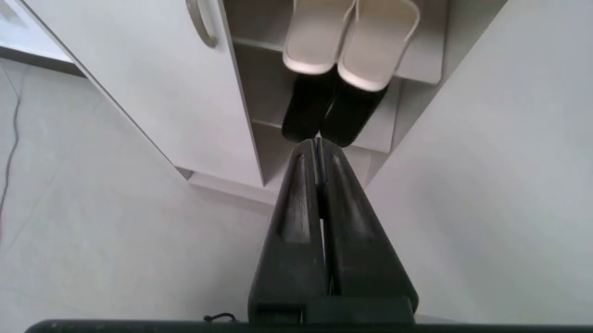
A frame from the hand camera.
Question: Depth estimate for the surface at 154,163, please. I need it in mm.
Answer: 1009

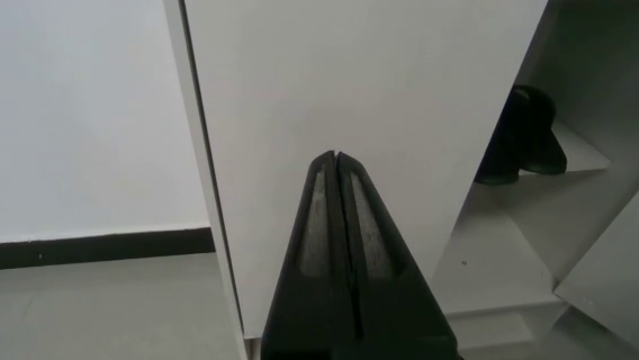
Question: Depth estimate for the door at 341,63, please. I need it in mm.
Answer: 243

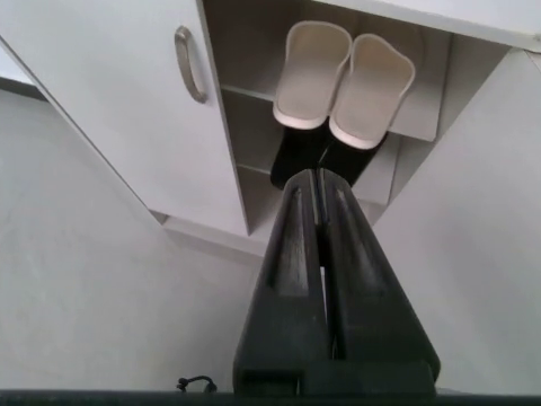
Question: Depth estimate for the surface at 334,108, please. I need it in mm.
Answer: 477

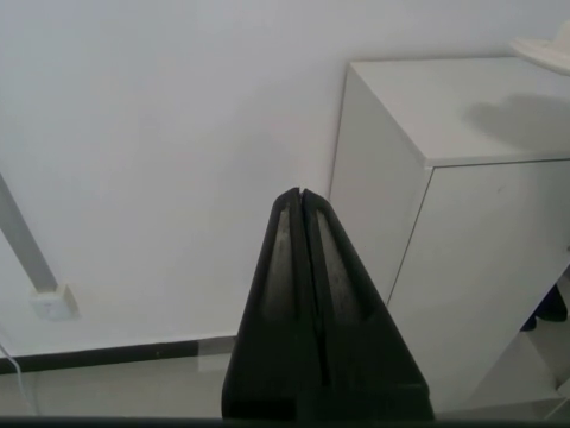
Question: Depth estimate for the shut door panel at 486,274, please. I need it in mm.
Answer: 480

